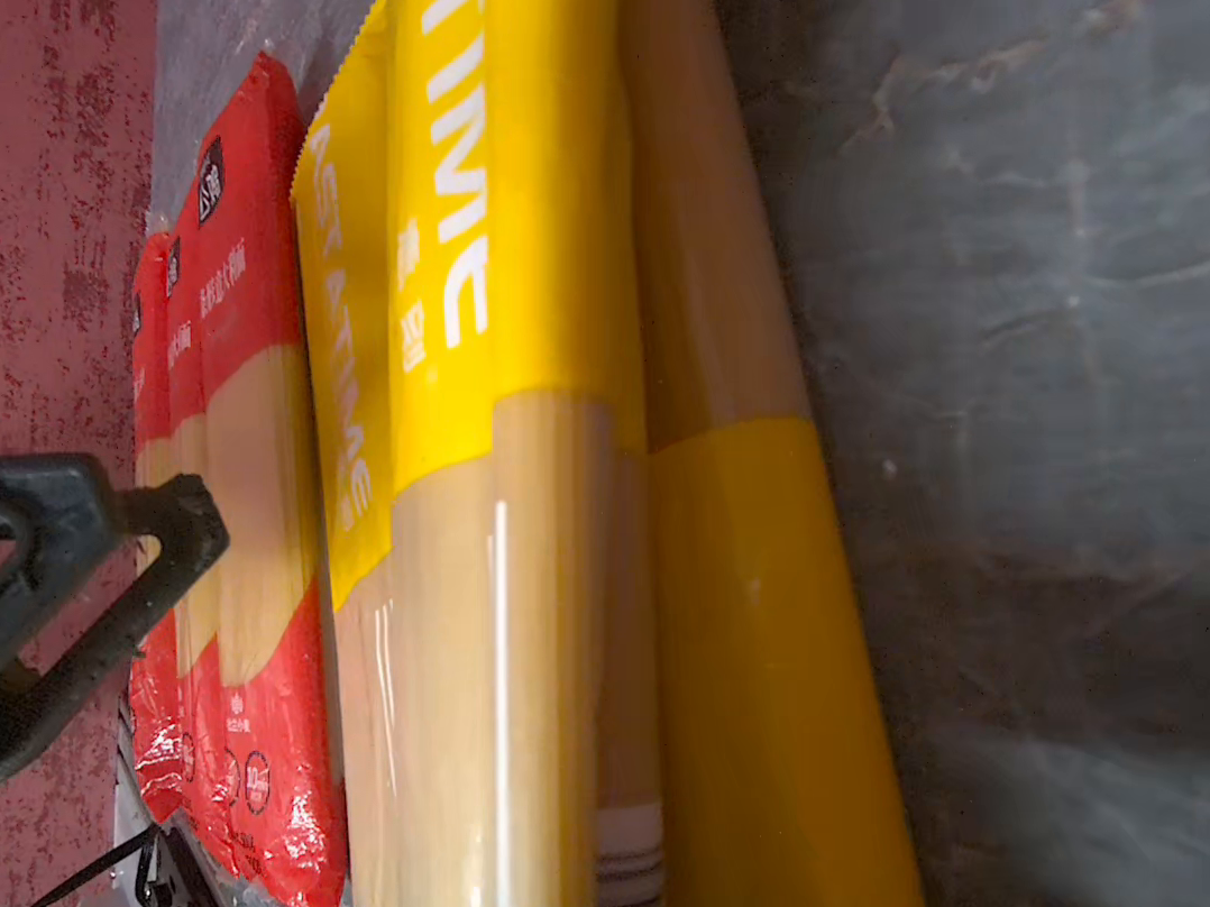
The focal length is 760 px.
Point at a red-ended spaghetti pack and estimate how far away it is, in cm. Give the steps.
Location: (265, 795)
Edge pixels: (221, 115), (269, 892)
Apparent size = √((269 − 221)² + (892 − 115)²) = 778 px
Actual size ≈ 26.7 cm
Depth = focal length × actual size / apparent size = 760 × 26.7 / 778 = 26.1 cm
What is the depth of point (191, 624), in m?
0.344
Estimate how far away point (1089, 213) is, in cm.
9.4
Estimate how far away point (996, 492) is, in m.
0.103
